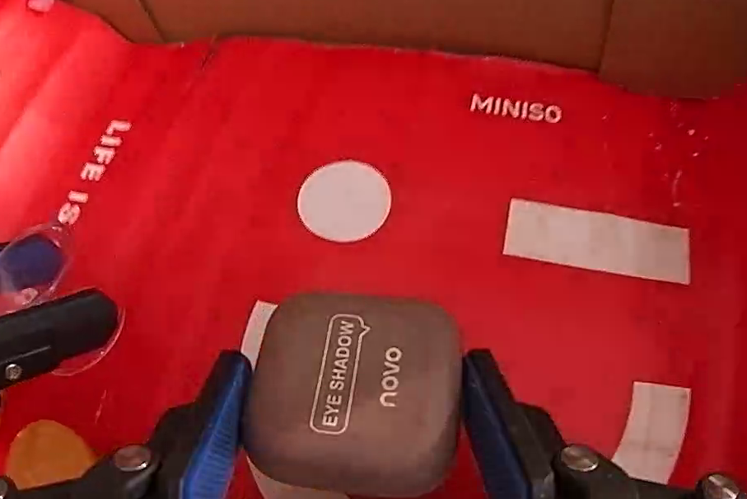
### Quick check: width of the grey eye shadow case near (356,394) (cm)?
Just about 4.7 centimeters.

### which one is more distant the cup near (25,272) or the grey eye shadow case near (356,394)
That's the cup.

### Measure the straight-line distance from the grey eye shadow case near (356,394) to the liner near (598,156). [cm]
About 12.2 centimeters.

